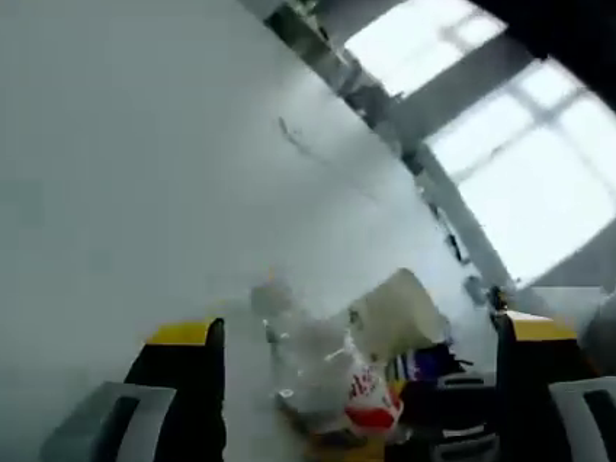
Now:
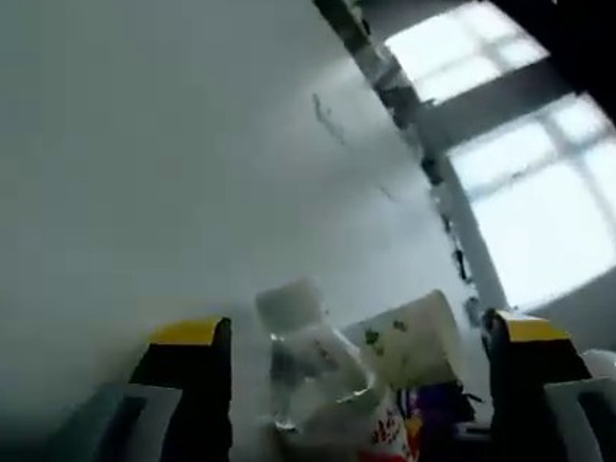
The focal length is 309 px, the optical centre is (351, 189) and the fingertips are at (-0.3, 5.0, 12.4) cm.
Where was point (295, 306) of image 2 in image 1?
[272, 298]
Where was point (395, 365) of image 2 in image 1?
[376, 336]
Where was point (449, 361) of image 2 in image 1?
[425, 327]
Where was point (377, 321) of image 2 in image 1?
[357, 302]
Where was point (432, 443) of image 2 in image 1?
[416, 399]
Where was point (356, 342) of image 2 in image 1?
[342, 322]
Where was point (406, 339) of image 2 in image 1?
[384, 314]
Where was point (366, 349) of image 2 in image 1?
[350, 326]
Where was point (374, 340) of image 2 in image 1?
[354, 318]
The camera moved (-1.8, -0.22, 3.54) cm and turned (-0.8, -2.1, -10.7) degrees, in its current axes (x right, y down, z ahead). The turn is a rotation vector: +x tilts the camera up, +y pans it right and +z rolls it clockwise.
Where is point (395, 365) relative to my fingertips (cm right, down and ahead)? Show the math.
Match in image 1: (376, 336)
Lens distortion: too large to triangulate
Depth by eye ~ 16.2 cm
Right of the camera ~ 2.7 cm
Down from the camera ~ 10.5 cm
Offset = (right, down, depth) - fingertips = (2.7, 10.5, 16.2) - (-0.3, 5.0, 12.4) = (3.0, 5.5, 3.8) cm
Would closing now pinch that exact spot? no
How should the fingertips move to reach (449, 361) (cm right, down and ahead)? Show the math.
Match in image 1: (425, 327)
Lens distortion: too large to triangulate
Depth by eye ~ 15.3 cm
Right of the camera ~ 5.7 cm
Down from the camera ~ 9.9 cm
Offset = (right, down, depth) - fingertips = (5.7, 9.9, 15.3) - (-0.3, 5.0, 12.4) = (6.0, 4.9, 2.9) cm
Would closing now pinch that exact spot? no
